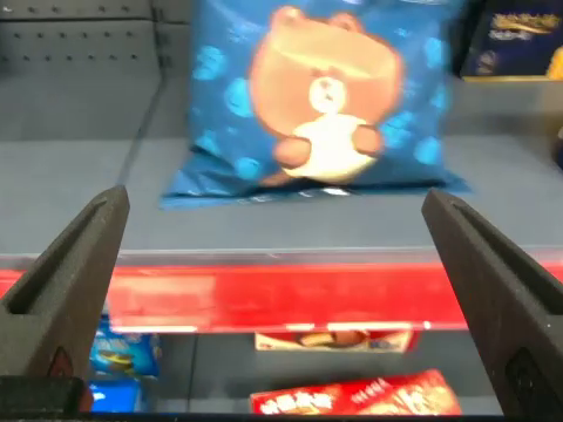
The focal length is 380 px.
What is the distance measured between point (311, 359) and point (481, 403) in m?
0.244

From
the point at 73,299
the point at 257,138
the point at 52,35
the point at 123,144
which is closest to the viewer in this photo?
the point at 73,299

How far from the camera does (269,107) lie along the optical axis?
0.224 m

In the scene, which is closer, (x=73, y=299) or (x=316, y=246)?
(x=73, y=299)

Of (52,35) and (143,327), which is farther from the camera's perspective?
(52,35)

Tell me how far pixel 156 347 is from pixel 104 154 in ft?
1.173

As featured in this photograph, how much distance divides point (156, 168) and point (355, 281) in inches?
6.77

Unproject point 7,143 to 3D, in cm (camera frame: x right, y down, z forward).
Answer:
(-23.9, -5.9, 31.4)

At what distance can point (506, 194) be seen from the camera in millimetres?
287

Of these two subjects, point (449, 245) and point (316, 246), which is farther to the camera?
point (316, 246)

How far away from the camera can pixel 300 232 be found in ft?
0.810

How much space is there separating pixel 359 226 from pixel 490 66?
31.5 centimetres

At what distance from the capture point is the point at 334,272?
237 mm

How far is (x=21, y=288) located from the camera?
7.4cm

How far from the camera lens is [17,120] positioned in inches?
13.63

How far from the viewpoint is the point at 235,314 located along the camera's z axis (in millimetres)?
245

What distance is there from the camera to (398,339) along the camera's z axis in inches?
23.93

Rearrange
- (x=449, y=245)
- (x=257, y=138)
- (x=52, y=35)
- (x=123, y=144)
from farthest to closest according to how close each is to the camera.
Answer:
(x=52, y=35), (x=123, y=144), (x=257, y=138), (x=449, y=245)

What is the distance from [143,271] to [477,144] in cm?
28.9

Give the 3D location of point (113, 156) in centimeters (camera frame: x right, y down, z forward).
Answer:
(-13.8, -4.5, 30.4)

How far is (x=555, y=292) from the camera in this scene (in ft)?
0.281

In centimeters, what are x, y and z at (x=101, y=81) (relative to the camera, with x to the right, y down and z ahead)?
(-20.1, -14.5, 41.2)

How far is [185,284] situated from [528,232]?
220mm
